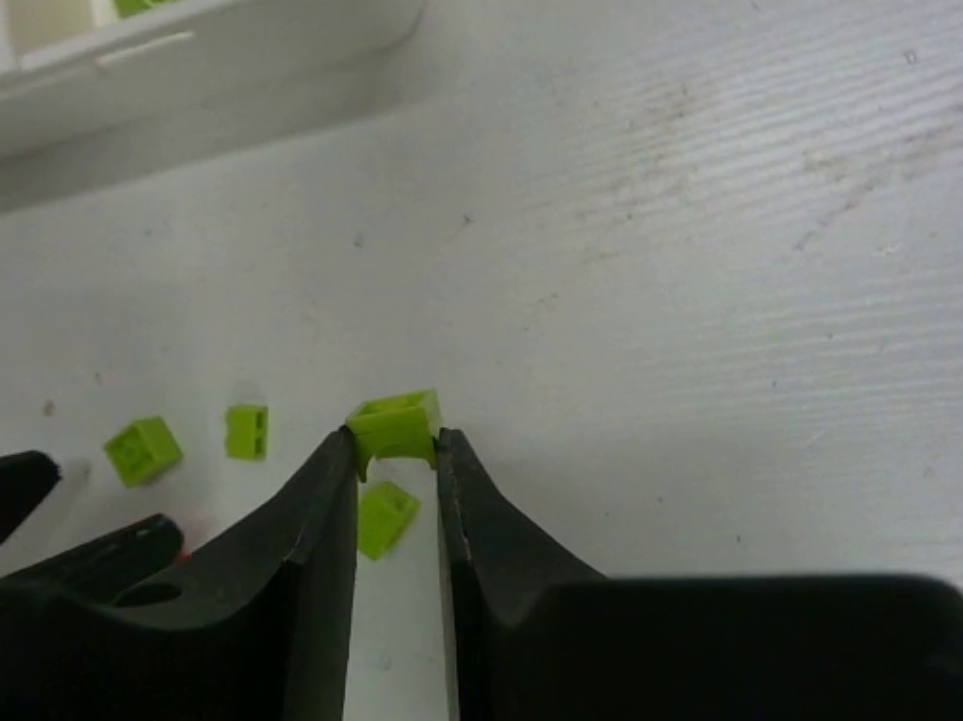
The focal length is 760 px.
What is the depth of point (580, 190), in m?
0.201
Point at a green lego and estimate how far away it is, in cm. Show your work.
Location: (142, 453)
Opposite edges: (116, 467), (172, 433)
Apparent size = sqrt((172 - 116)^2 + (467 - 433)^2) = 66 px
Physical size ≈ 2.0 cm
Distance = focal length * physical size / apparent size = 760 * 2.0 / 66 = 23.0 cm
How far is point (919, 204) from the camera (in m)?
0.176
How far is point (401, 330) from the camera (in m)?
0.219
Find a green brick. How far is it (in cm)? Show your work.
Location: (244, 420)
Opposite edges: (244, 459), (247, 405)
Apparent size = sqrt((247 - 244)^2 + (459 - 405)^2) = 54 px
Physical size ≈ 1.6 cm
Distance = focal length * physical size / apparent size = 760 * 1.6 / 54 = 22.5 cm
